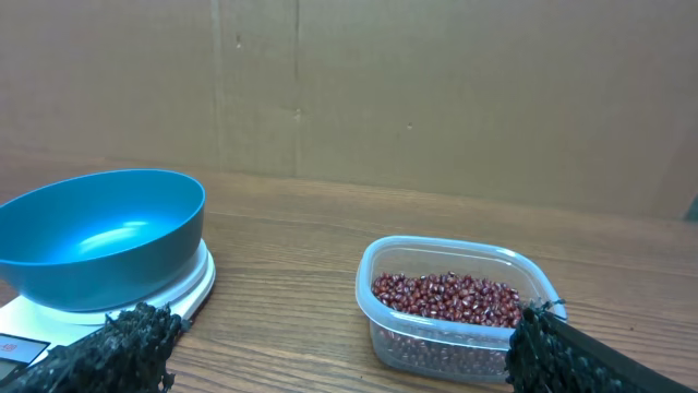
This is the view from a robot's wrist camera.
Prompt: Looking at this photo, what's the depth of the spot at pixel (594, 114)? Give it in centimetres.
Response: 54.0cm

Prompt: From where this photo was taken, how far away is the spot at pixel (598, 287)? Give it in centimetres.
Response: 40.9cm

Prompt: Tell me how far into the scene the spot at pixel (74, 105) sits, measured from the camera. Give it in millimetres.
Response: 659mm

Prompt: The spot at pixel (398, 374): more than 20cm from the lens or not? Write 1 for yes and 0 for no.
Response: 1

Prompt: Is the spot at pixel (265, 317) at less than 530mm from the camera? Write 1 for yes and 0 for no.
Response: 1

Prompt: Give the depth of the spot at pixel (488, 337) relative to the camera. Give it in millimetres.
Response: 242mm

